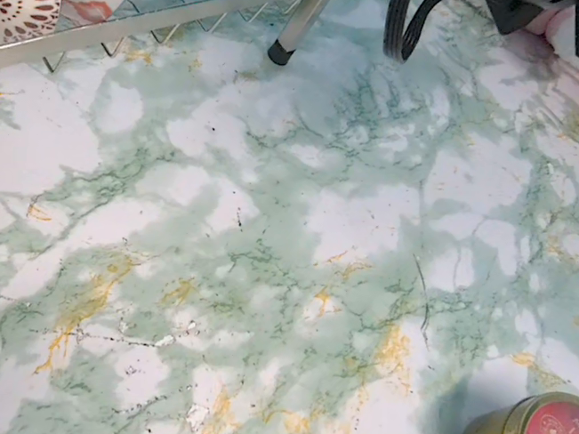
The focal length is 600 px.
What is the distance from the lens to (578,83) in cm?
68.7

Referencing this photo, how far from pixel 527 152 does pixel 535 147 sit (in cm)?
1.5

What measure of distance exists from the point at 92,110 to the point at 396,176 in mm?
223

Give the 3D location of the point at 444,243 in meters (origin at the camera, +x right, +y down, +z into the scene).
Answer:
(0.096, 0.017, 0.446)

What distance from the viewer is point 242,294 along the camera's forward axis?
331 mm

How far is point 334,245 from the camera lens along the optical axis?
0.389 meters

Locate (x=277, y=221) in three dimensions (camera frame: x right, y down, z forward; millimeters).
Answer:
(-10, 2, 373)

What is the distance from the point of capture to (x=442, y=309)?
413 millimetres

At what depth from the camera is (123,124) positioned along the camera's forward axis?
34.2cm

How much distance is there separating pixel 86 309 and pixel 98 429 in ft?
0.177

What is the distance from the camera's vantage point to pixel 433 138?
50.5 centimetres

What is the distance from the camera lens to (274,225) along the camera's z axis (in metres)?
0.369

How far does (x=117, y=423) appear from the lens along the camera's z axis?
0.257 meters

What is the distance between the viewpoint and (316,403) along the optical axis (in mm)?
324

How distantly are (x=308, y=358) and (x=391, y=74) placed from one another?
0.265 metres

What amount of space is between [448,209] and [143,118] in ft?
0.757

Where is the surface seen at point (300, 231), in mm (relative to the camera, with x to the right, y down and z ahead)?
(2, 8, 379)

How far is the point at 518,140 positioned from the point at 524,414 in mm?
282
